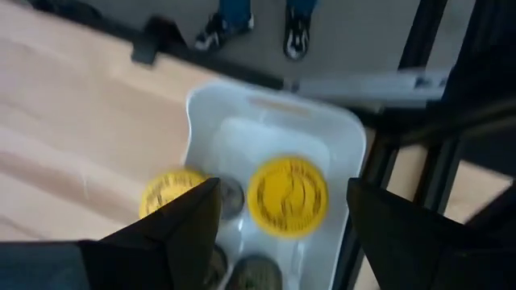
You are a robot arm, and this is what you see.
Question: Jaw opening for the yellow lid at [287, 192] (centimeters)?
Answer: It's about 4.7 cm across.

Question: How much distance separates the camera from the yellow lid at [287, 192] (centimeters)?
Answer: It's about 15.5 cm away.

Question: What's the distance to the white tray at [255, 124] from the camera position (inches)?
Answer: 10.6 in, roughly.

